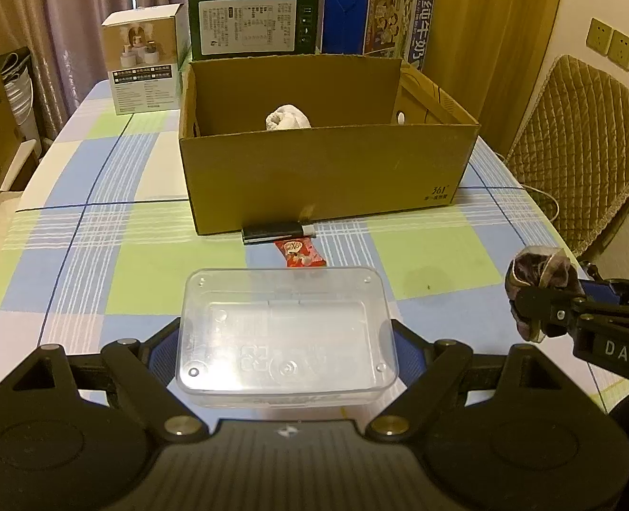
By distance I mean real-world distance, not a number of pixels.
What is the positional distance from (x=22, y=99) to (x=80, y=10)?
1.541 ft

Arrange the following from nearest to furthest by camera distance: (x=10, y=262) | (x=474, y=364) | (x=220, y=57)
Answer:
(x=474, y=364)
(x=10, y=262)
(x=220, y=57)

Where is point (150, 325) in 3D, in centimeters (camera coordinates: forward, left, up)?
(30.5, 15.4, -6.7)

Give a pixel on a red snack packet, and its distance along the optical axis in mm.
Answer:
(299, 252), 365 mm

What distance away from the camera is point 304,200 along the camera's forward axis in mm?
385

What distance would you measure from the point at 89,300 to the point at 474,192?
52.5 cm

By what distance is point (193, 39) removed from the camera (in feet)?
1.492

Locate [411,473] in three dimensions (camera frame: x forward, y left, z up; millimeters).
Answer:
(50, -17, -36)

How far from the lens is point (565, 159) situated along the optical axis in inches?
30.18

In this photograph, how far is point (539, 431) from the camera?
0.053 metres

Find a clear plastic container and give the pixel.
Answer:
[285,330]

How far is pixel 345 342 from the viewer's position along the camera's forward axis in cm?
12.7

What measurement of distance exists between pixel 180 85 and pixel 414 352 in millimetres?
601

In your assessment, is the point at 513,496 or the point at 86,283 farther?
the point at 86,283

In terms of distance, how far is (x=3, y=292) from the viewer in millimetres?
292

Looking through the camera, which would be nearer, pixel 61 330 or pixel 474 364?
pixel 474 364

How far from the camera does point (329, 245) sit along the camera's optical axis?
397mm

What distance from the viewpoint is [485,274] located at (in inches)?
15.29

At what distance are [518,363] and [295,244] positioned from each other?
1.010 feet
